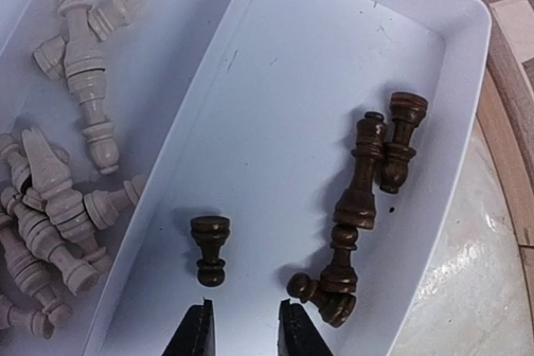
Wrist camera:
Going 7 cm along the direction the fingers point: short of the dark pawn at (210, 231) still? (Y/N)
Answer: N
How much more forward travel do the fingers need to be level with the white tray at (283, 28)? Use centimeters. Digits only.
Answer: 10.7
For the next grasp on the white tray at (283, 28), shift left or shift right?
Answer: right
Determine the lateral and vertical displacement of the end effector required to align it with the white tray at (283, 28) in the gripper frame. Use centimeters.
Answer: right: 1.9, then up: 5.8
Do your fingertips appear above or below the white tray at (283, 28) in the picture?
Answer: below
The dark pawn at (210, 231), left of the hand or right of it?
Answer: left
